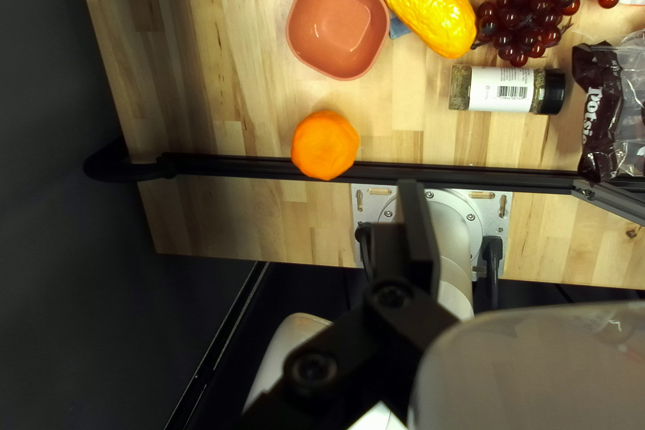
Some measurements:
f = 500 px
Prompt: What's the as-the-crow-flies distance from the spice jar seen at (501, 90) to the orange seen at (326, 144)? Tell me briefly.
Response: I get 181 mm.

